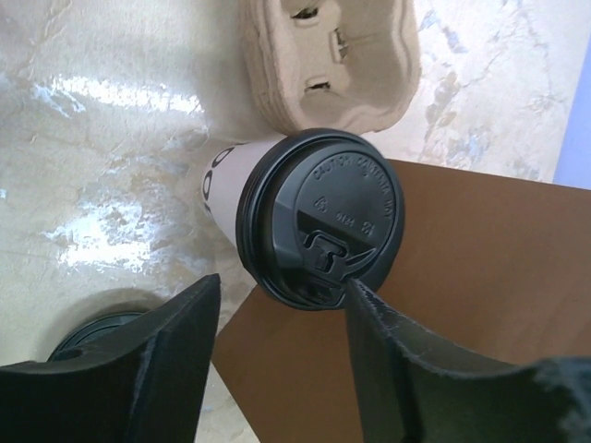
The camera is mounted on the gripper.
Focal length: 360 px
Find which of the coffee at (319, 217) and the carrier at (332, 60) lies farther from the camera. Answer in JSON.
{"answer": "carrier"}
how far past the spot at pixel (164, 421) is the spot at pixel (445, 235), depth-wise
Measure in mm. Roughly is fine. Answer in JSON.
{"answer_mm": 122}
I'm trying to figure out how much farther back the spot at pixel (67, 341) is than the spot at pixel (486, 254). Any idea, in mm? Roughly is fine. Answer in JSON.
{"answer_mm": 30}
Distance of the spot at pixel (424, 300) from the lens, in mm? Roughly is fine. Answer in JSON.
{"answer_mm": 200}
Does the spot at pixel (156, 315) lie beyond 200 millimetres of the camera? Answer in JSON.
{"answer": false}
depth of the spot at pixel (353, 15)
Measure in mm. Roughly is fine. Answer in JSON.
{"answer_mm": 234}
Taking depth into account, what's the distance between the carrier at (332, 60) and the coffee at (319, 217), in mm? Roughly is fine. Answer in JSON.
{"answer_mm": 144}
